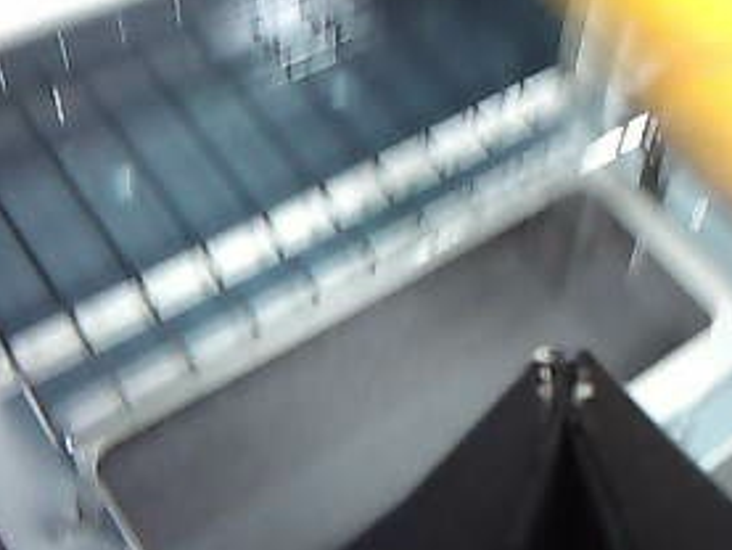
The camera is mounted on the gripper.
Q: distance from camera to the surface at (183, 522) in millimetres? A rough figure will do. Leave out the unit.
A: 461
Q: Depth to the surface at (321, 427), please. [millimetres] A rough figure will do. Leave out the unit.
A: 483
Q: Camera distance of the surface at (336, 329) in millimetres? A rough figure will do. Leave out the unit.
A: 509
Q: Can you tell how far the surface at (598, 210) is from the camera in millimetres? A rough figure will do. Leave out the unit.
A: 533
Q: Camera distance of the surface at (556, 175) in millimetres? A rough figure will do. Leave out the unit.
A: 521
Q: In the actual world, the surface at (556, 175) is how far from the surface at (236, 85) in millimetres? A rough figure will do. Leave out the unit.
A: 141
